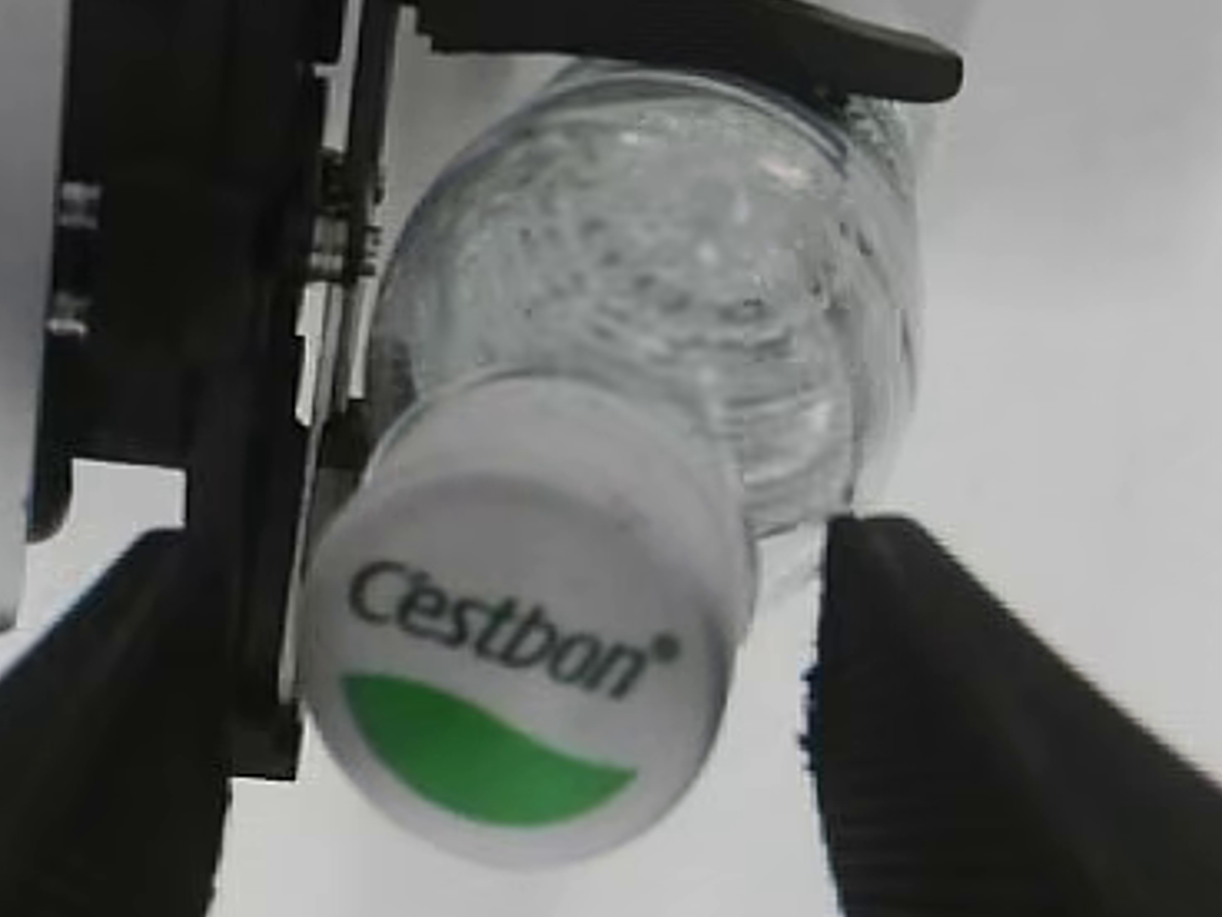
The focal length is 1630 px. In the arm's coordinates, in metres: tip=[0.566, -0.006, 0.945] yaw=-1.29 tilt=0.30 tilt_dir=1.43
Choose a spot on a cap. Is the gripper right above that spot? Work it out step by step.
Cap: pixel (523, 652)
Going straight down, the gripper lands at: (524, 643)
Gap right in the image: about 0.002 m
Gap up in the image: about 0.005 m
Image right, in the arm's axes = (cos(yaw), sin(yaw)) = (cos(-1.29), sin(-1.29)) = (0.277, -0.961)
Image up, in the arm's axes = (-sin(yaw), cos(yaw)) = (0.961, 0.277)
Move = gap right * image right + gap up * image up = 0.002 * (0.277, -0.961) + 0.005 * (0.961, 0.277) = (0.005, -0.001) m
Goal = tip + move = (0.566, -0.006) + (0.005, -0.001) = (0.571, -0.007) m
Length of the move = sqrt(0.005^2 + (-0.001)^2) = 0.005 m
Lined up (within 0.02 m)? 0.005 < 0.02, so yes
